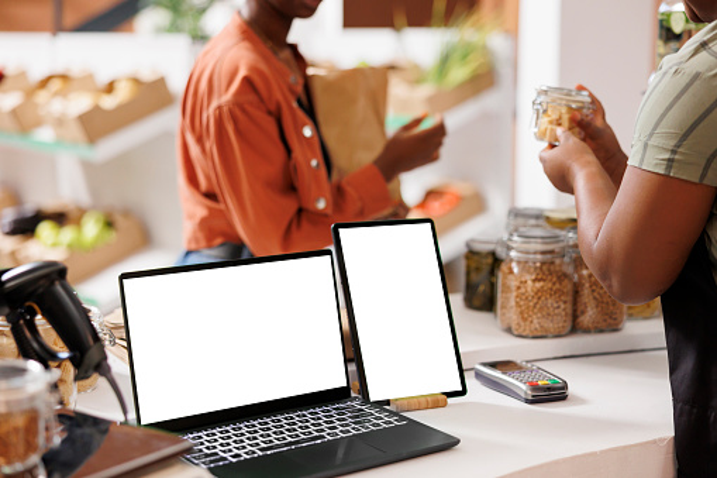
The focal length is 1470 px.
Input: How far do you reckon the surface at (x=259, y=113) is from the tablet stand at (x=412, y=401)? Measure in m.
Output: 0.66 meters
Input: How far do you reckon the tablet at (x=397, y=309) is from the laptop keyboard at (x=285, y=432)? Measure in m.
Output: 0.26 meters
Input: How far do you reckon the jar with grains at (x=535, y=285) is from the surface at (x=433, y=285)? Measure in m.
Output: 0.24 meters
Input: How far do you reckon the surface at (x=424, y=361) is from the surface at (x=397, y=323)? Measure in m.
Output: 0.06 meters
